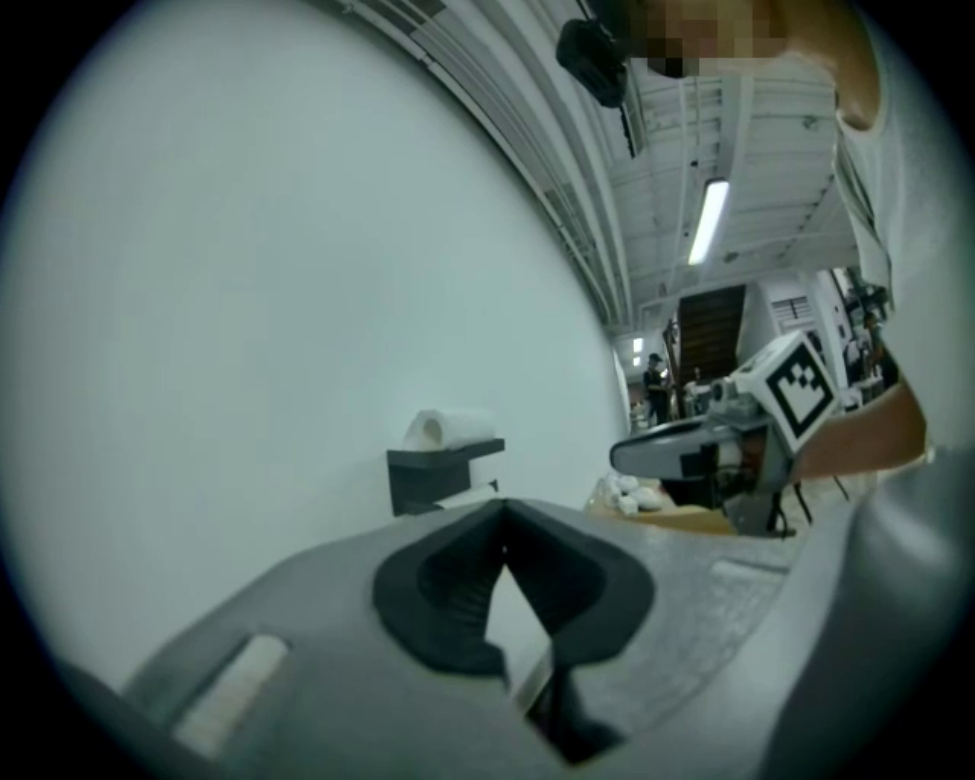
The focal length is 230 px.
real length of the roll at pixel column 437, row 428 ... 125 millimeters
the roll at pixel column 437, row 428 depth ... 287 millimeters
